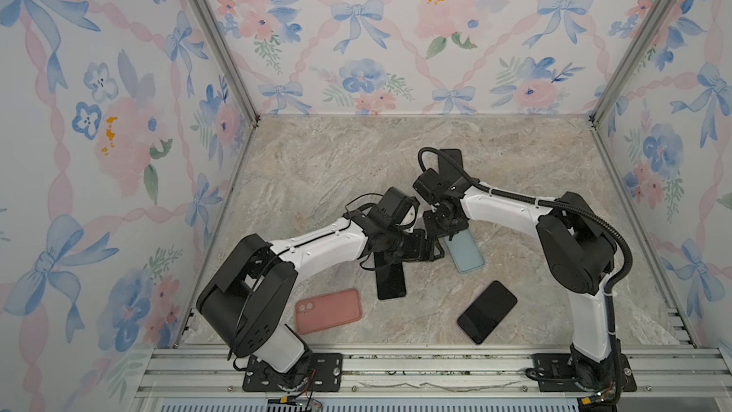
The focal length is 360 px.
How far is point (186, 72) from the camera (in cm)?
90.8
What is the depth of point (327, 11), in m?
0.978
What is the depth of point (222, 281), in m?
0.469
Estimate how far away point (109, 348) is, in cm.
67.1
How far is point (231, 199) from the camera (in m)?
1.059
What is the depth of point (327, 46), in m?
1.061
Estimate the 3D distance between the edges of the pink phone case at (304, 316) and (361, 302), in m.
0.134
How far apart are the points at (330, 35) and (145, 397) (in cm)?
94.2
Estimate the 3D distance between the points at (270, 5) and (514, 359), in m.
1.051
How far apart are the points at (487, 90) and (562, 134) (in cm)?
28.7
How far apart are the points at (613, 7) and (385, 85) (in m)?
0.680
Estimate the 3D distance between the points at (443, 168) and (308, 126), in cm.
47.4
